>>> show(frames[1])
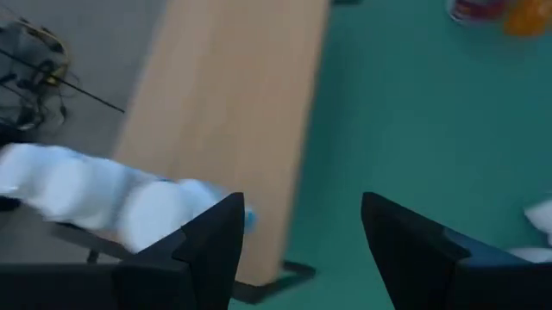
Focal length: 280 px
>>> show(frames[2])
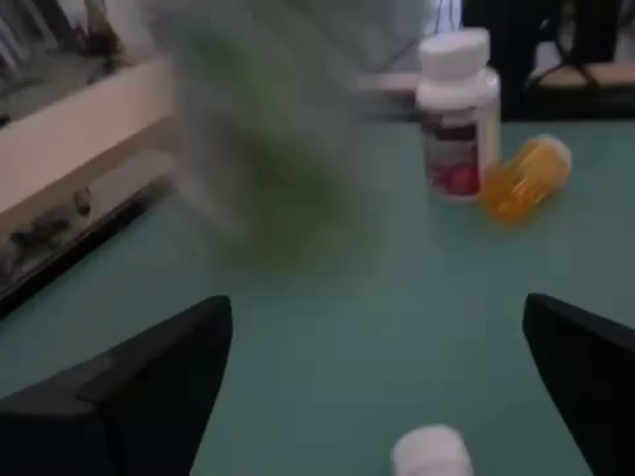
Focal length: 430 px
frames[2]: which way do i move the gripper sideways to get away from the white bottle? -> left
